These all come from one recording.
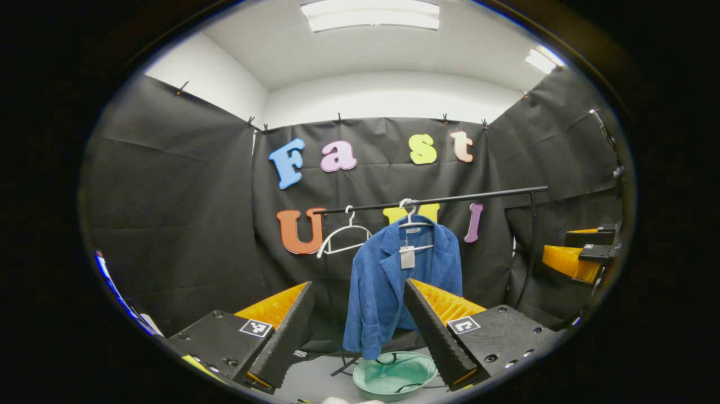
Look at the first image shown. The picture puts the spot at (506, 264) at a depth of 81.9cm.
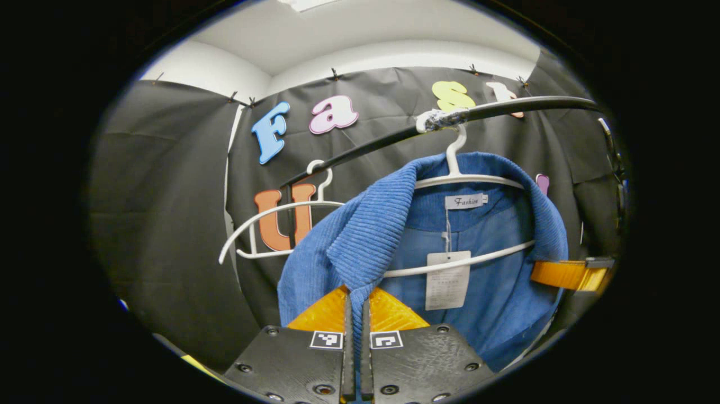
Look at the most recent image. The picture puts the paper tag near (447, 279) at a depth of 15.2cm.
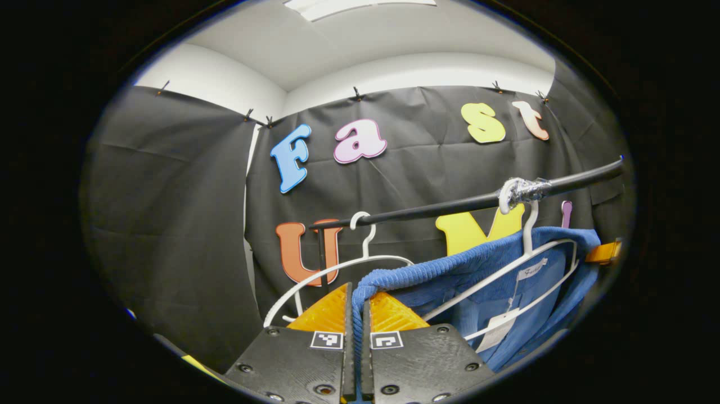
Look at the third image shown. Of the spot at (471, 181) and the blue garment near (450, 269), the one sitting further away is the spot at (471, 181).
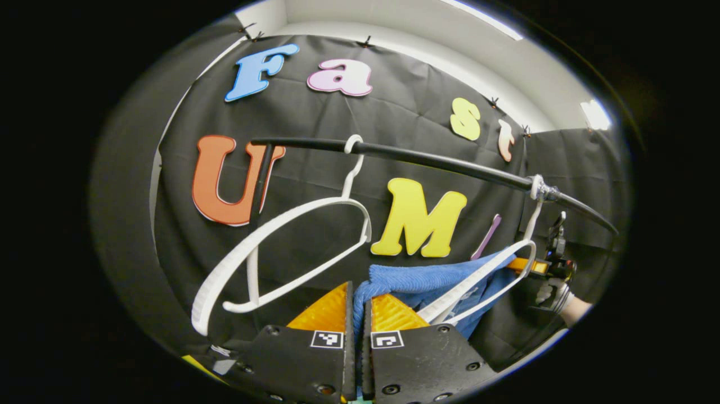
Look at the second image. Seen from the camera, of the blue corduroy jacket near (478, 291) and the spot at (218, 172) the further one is the spot at (218, 172).
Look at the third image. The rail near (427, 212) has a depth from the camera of 20.4cm.
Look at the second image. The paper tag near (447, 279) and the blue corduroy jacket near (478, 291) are 5.7cm apart.
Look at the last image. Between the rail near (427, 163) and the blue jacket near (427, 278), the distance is 13.0cm.
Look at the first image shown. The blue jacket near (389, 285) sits 50.0cm from the camera.
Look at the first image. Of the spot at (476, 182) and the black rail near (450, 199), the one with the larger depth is the spot at (476, 182).
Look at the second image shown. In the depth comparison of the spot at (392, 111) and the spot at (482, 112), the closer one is the spot at (482, 112).
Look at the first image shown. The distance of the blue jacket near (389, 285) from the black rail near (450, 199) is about 35.5cm.
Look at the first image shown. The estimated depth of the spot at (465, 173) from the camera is 99.1cm.
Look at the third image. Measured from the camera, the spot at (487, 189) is 49.5cm away.
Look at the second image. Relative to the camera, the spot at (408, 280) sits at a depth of 16.3cm.
